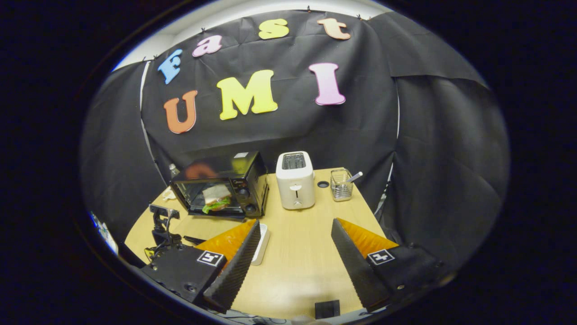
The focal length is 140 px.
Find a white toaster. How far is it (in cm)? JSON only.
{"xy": [295, 174], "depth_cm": 44.3}
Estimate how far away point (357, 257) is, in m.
0.069
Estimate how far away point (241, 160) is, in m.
0.503
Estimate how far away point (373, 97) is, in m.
0.617
